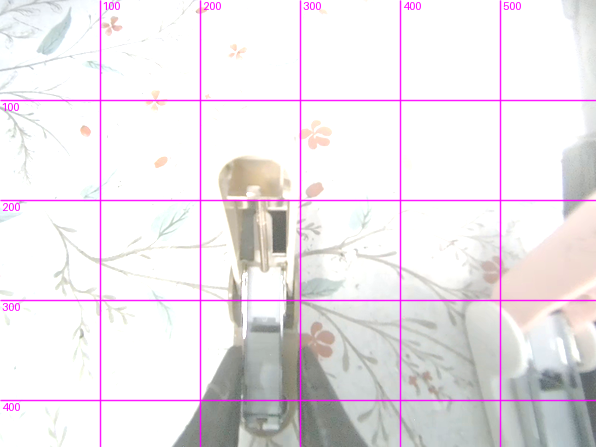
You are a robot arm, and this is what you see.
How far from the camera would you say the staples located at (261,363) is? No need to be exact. Approx. 9 cm.
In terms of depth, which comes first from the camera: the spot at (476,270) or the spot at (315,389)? The spot at (315,389).
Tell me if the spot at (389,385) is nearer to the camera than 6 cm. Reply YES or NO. NO.
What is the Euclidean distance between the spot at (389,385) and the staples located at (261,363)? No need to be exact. Approx. 6 cm.
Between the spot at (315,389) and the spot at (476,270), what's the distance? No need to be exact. Approx. 10 cm.
